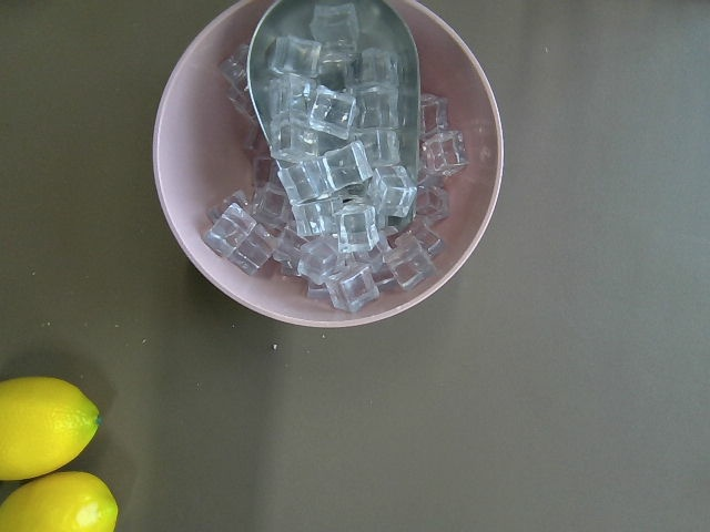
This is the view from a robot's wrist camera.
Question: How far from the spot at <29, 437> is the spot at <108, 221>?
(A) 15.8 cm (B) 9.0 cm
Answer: (A) 15.8 cm

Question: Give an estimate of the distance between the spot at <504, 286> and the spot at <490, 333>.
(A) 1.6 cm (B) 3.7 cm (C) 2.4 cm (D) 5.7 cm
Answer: (B) 3.7 cm

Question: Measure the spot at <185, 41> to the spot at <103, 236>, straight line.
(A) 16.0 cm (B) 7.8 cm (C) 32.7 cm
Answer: (A) 16.0 cm

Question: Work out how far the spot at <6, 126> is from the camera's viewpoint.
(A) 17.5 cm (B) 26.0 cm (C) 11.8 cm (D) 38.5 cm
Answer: (D) 38.5 cm

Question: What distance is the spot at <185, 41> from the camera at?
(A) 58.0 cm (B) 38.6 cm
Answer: (B) 38.6 cm

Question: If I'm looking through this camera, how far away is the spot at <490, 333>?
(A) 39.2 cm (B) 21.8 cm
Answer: (A) 39.2 cm

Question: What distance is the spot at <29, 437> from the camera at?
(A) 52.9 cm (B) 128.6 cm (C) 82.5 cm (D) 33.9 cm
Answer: (D) 33.9 cm

